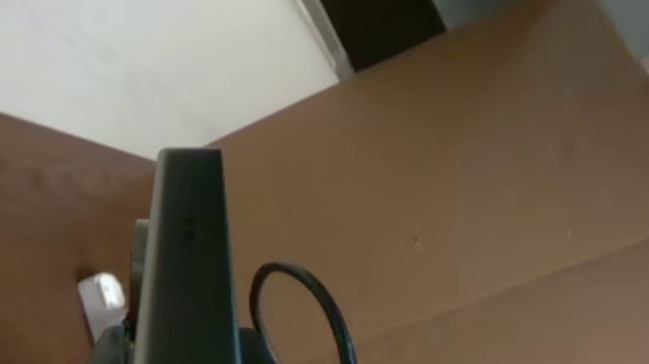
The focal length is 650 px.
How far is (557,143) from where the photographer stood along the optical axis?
3.483 feet

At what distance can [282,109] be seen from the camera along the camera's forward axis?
116.3 cm

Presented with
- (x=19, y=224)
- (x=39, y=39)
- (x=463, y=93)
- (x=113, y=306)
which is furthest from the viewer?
(x=463, y=93)

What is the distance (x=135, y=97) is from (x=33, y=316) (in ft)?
1.077

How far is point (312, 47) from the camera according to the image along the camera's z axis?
949 millimetres

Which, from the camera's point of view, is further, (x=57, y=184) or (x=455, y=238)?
(x=455, y=238)

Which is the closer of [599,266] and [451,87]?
[599,266]

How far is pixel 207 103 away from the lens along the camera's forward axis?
0.977 metres

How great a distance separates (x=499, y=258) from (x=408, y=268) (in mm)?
133

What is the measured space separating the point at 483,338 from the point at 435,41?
47.3cm

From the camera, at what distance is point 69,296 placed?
71.7 cm

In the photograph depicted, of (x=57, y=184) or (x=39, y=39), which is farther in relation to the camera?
(x=57, y=184)

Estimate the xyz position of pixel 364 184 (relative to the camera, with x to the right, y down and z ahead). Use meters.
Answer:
(0.061, 0.002, 1.114)

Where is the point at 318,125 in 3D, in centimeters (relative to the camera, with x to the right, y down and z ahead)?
(-1.4, -9.8, 114.5)

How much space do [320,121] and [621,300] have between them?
0.512m

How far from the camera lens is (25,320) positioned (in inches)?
24.26

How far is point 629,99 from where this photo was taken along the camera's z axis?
1049 millimetres

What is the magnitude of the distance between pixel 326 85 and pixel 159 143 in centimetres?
30.6

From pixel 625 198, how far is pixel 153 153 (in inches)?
28.86

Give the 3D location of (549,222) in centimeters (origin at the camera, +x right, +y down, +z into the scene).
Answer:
(32.5, 5.6, 105.1)

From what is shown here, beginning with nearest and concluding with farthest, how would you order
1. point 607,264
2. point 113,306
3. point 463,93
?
point 113,306 < point 607,264 < point 463,93

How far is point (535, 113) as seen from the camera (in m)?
1.074

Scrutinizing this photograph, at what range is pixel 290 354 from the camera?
1.096m
